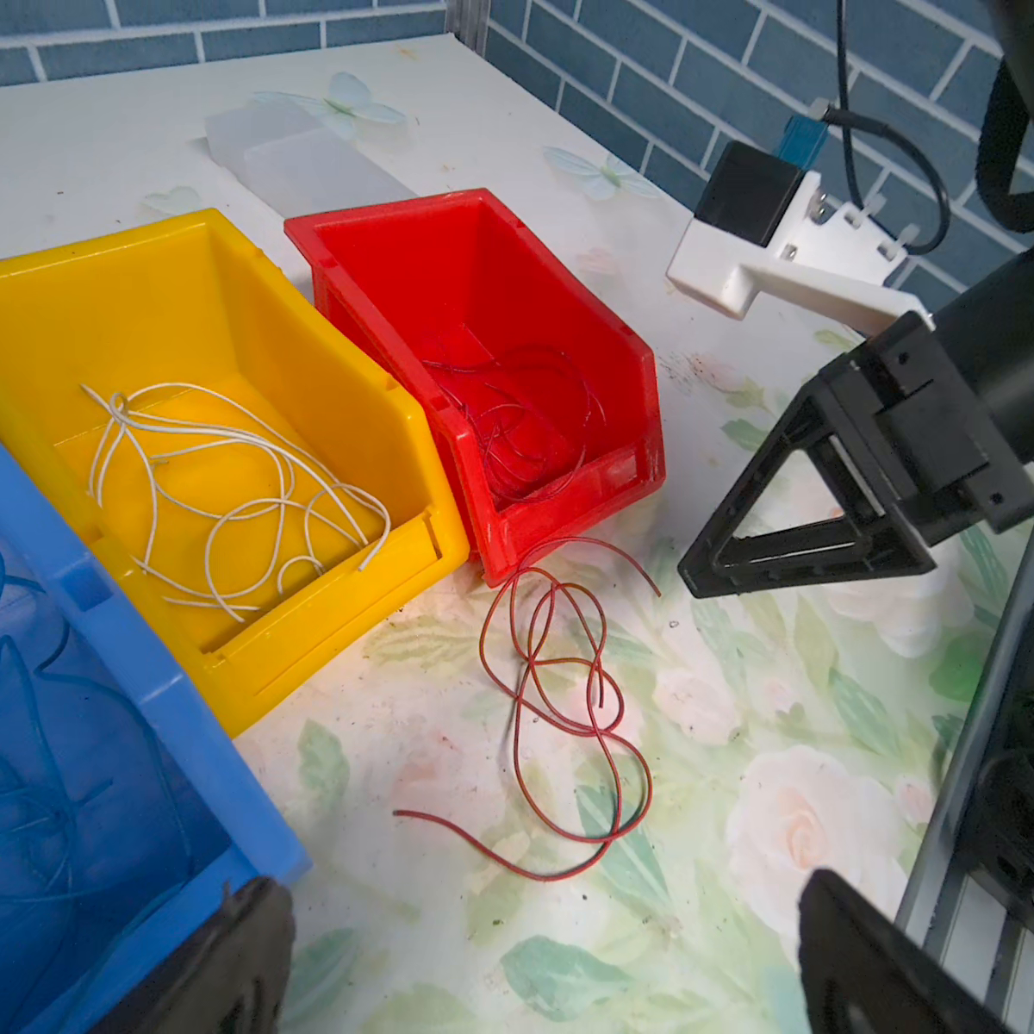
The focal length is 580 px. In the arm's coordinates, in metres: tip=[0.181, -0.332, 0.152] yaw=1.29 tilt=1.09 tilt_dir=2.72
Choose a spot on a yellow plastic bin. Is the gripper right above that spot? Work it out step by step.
Yellow plastic bin: pixel (160, 303)
Where the gripper would land: (439, 934)
Gap right in the image: about -0.149 m
Gap up in the image: about 0.218 m
Image right, in the arm's axes = (cos(yaw), sin(yaw)) = (cos(1.29), sin(1.29)) = (0.277, 0.961)
Image up, in the arm's axes = (-sin(yaw), cos(yaw)) = (-0.961, 0.277)
Move = gap right * image right + gap up * image up = -0.149 * (0.277, 0.961) + 0.218 * (-0.961, 0.277) = (-0.251, -0.083) m
Goal = tip + move = (0.181, -0.332) + (-0.251, -0.083) = (-0.070, -0.415) m
Distance to move = sqrt((-0.251)^2 + (-0.083)^2) = 0.264 m
Lined up (within 0.02 m)? 0.264 >= 0.02, so no
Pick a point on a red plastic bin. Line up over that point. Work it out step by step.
Red plastic bin: pixel (442, 285)
Where the gripper would land: (439, 934)
Gap right in the image: about -0.031 m
Gap up in the image: about 0.296 m
Image right, in the arm's axes = (cos(yaw), sin(yaw)) = (cos(1.29), sin(1.29)) = (0.277, 0.961)
Image up, in the arm's axes = (-sin(yaw), cos(yaw)) = (-0.961, 0.277)
Move = gap right * image right + gap up * image up = -0.031 * (0.277, 0.961) + 0.296 * (-0.961, 0.277) = (-0.293, 0.052) m
Goal = tip + move = (0.181, -0.332) + (-0.293, 0.052) = (-0.112, -0.280) m
Distance to move = sqrt((-0.293)^2 + 0.052^2) = 0.298 m
Lined up to begin with (within 0.02 m)? 0.298 >= 0.02, so no
